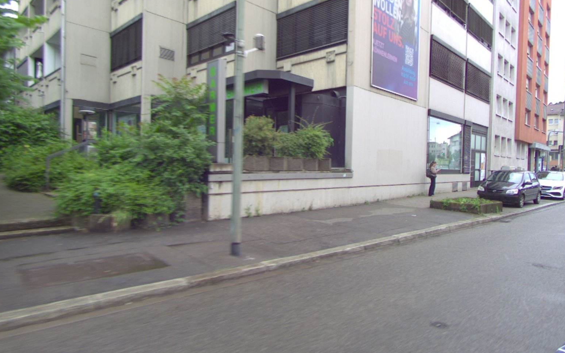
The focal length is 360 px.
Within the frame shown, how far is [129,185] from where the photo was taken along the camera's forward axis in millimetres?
7597

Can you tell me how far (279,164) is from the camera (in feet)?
33.7

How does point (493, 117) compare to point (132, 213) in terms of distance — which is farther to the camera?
point (493, 117)

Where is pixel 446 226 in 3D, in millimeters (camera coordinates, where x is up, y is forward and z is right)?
(-1208, 9248, 4137)

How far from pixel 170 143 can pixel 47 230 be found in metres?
2.84

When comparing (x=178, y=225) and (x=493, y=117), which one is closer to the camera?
(x=178, y=225)

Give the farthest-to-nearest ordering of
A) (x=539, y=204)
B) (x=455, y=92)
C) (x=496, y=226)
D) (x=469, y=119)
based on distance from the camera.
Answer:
(x=469, y=119), (x=455, y=92), (x=539, y=204), (x=496, y=226)

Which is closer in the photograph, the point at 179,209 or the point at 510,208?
the point at 179,209

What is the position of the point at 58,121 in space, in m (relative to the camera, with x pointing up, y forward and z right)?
(2.48, 16.72, -10.44)

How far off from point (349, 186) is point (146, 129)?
7212 mm

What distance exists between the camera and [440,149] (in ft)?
62.3

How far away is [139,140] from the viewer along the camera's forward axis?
8.32 m

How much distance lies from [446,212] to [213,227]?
7609mm

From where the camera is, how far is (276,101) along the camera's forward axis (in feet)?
44.0

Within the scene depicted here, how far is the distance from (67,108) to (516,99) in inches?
1223

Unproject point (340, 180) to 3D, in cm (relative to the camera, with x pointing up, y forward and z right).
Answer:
(-13, 1236, 196)

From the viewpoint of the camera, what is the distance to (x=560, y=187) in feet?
60.4

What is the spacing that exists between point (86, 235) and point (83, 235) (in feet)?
0.15

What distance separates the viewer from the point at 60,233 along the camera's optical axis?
6712mm

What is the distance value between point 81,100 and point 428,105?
16.6m

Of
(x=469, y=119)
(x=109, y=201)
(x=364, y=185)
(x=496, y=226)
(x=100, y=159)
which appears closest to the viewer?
(x=109, y=201)

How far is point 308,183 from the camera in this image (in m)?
11.2

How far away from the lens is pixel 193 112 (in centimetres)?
879
